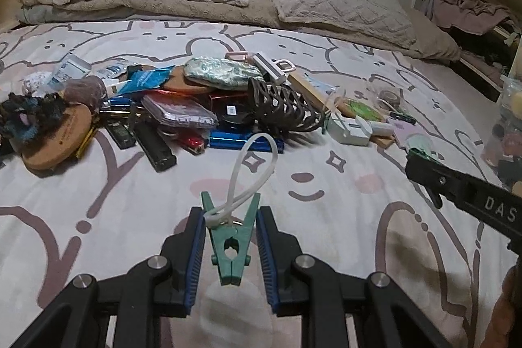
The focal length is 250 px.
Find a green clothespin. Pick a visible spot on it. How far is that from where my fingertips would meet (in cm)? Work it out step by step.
Where the fingertips would meet: pixel (228, 217), depth ≈ 13.1 cm
Green clothespin: pixel (236, 237), depth ≈ 10.7 cm
Forward = object depth - fingertip depth = 10.7 - 13.1 = -2.4 cm
Right of the fingertips ≈ 0.4 cm
Down from the fingertips ≈ 0.3 cm
Distance = √(forward² + right² + down²) = √((-2.4)² + 0.4² + 0.3²) = 2.5 cm
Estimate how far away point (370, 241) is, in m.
0.189
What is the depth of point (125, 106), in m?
0.288
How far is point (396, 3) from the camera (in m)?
0.803
